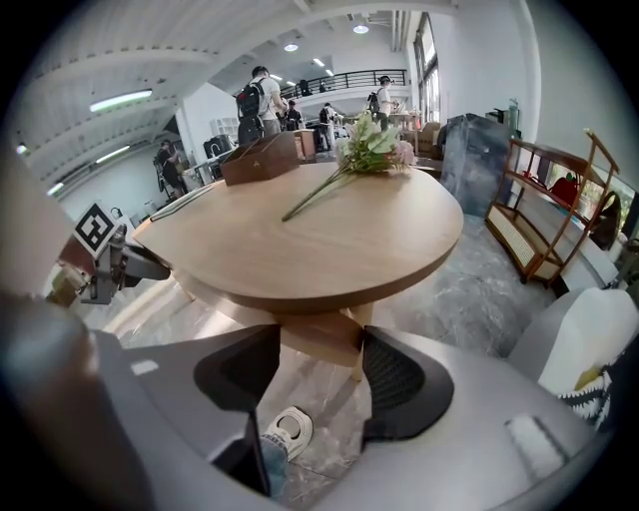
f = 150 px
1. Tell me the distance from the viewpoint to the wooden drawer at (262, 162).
About 32.3 cm.
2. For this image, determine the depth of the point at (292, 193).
About 21.4 cm.
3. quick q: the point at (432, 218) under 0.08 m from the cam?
No.
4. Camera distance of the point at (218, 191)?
About 38.2 cm.
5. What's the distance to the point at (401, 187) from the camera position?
About 18.4 cm.
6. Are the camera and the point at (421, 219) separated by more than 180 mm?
No.
